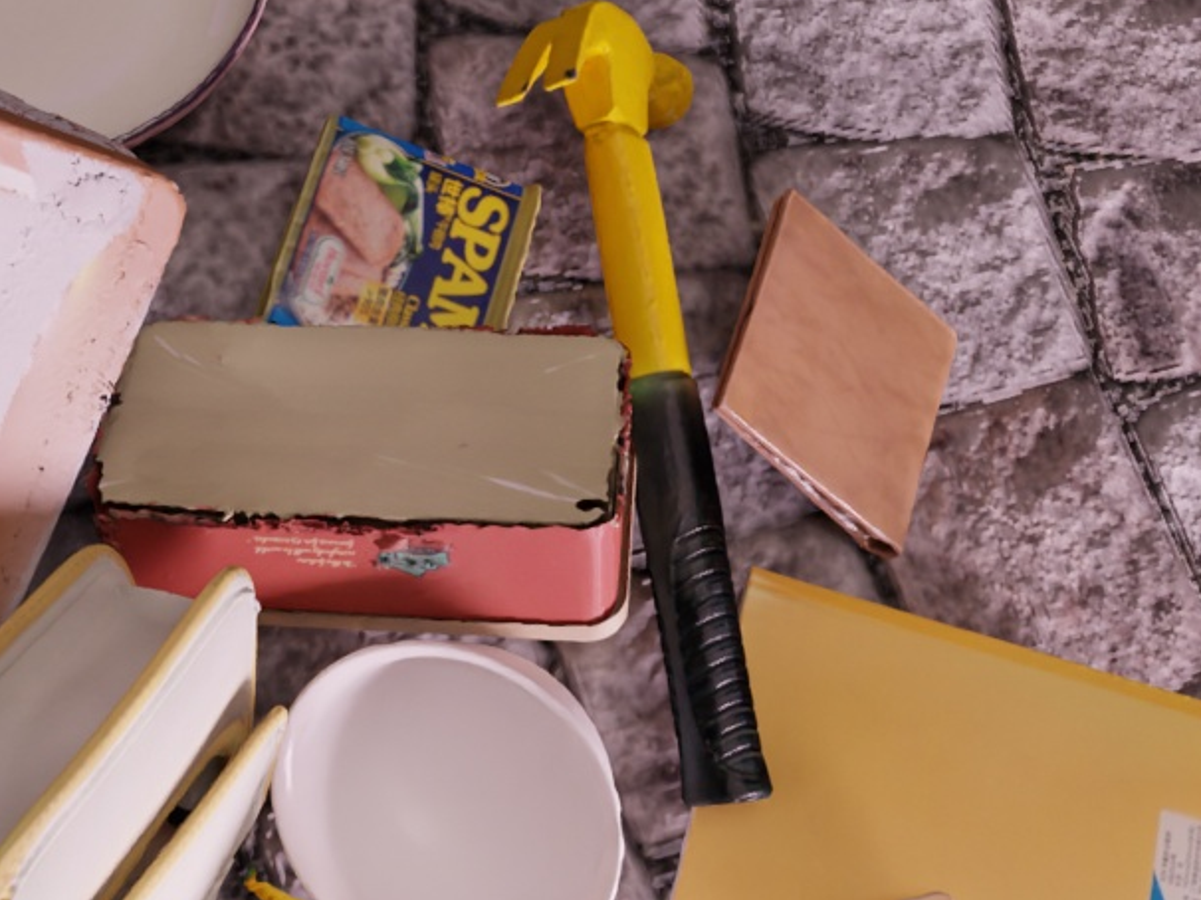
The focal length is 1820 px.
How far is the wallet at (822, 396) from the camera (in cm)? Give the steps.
Edges: (788, 191), (889, 557)
Real span ≈ 14.6 cm
Apparent span = √((889 − 788)² + (557 − 191)²) = 380 px
Depth = focal length × real span ÷ apparent span = 1820 × 14.6 ÷ 380 = 69.9 cm
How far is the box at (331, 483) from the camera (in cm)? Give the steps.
Edges: (90, 476), (633, 500)
Real span ≈ 17.4 cm
Apparent span = √((633 − 90)² + (500 − 476)²) = 544 px
Depth = focal length × real span ÷ apparent span = 1820 × 17.4 ÷ 544 = 58.2 cm
